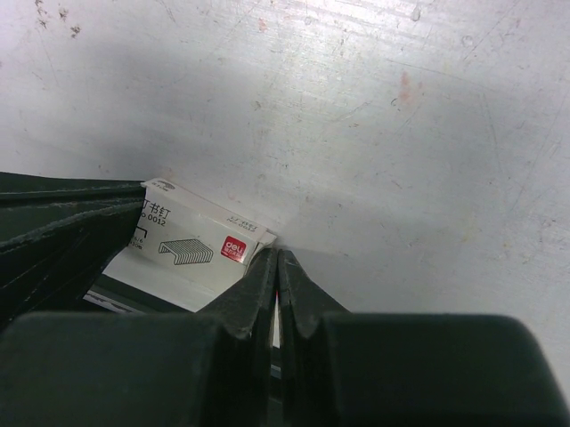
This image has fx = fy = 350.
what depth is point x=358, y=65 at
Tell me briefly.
Approximately 11.7 cm.
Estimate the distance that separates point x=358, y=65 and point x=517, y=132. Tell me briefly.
5.5 cm
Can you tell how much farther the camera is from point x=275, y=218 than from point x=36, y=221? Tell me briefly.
Close to 4.2 cm.
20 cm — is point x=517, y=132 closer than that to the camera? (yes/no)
yes
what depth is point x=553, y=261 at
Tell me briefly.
The depth is 12.1 cm.
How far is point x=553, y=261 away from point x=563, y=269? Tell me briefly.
~0.4 cm
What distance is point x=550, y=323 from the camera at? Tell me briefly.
Approximately 12.9 cm.
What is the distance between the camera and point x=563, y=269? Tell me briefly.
12.1 cm.
